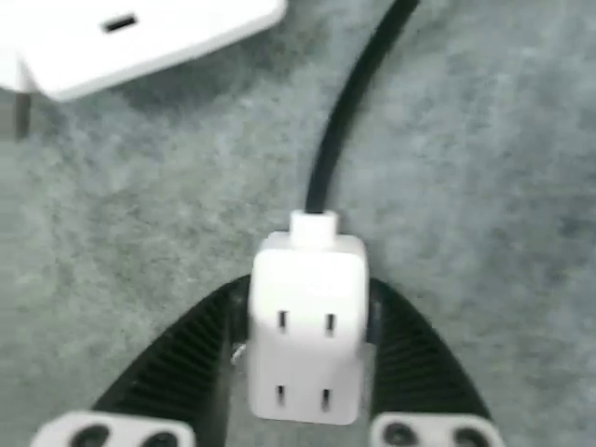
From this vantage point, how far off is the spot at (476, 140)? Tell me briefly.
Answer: Looks like 10.4 cm.
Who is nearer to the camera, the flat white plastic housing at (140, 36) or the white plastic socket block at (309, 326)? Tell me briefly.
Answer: Closer: the flat white plastic housing
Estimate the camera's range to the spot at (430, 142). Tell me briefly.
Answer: Maybe 10.5 cm.
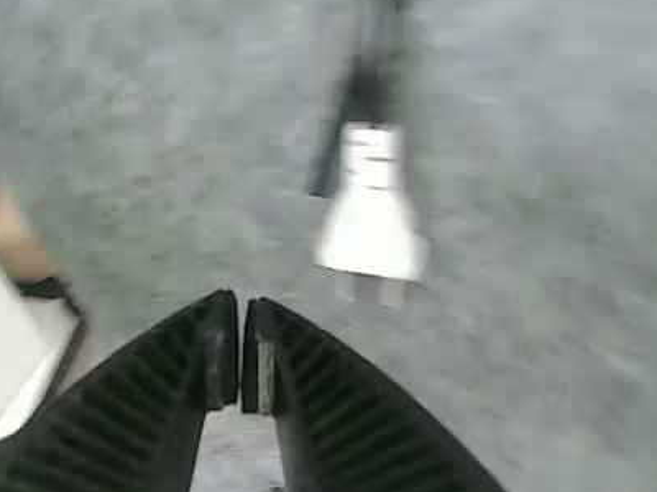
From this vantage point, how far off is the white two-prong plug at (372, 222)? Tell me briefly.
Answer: Looks like 17.8 cm.
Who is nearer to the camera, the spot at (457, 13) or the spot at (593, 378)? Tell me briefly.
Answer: Closer: the spot at (457, 13)
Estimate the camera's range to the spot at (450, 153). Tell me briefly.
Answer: Maybe 17.4 cm.
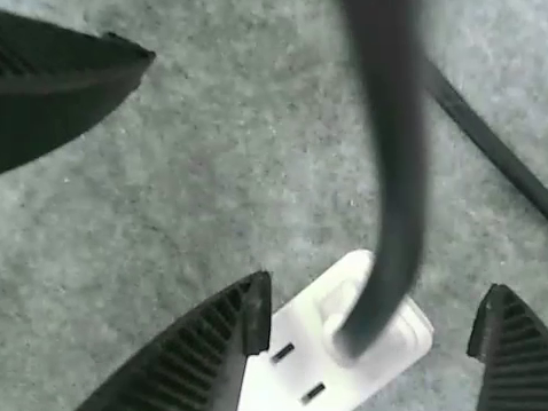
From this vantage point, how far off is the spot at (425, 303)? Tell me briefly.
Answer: Looks like 13.9 cm.
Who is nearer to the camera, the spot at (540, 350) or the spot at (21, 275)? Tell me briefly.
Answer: Closer: the spot at (540, 350)
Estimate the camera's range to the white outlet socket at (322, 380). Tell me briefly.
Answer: Maybe 13.7 cm.
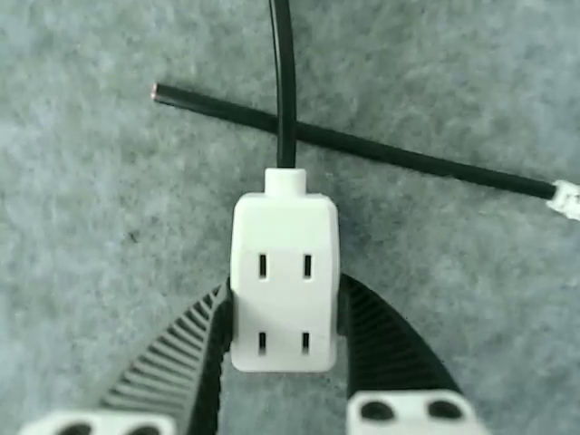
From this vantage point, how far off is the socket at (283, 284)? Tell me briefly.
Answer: Looks like 10.9 cm.
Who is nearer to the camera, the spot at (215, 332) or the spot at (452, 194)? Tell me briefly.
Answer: Closer: the spot at (215, 332)
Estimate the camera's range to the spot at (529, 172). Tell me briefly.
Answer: Maybe 13.8 cm.
